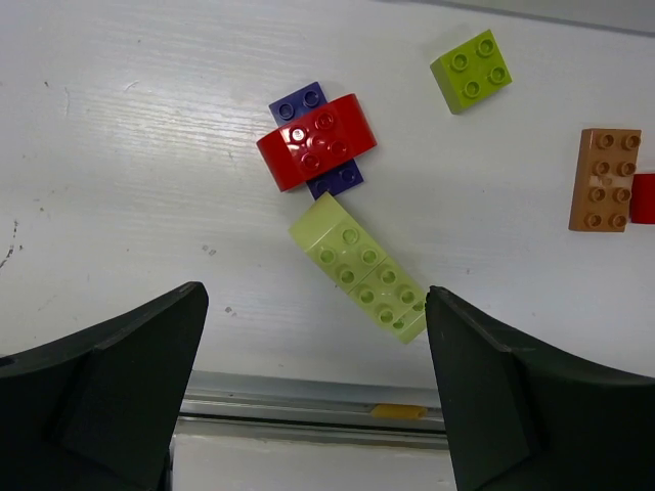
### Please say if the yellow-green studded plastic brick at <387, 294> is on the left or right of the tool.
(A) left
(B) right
(B)

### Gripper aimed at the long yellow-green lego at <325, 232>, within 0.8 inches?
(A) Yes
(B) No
(B)

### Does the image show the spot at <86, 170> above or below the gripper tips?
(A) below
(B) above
(B)

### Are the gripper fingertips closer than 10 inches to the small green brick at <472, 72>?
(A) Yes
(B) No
(A)

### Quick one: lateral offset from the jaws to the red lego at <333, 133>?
0.3 inches right

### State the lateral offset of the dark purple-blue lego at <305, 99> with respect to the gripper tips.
0.3 inches left

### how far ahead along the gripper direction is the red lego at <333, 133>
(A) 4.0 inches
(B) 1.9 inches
(A)

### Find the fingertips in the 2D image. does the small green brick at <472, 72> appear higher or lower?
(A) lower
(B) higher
(B)

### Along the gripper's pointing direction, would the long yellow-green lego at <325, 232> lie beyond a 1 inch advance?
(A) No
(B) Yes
(B)

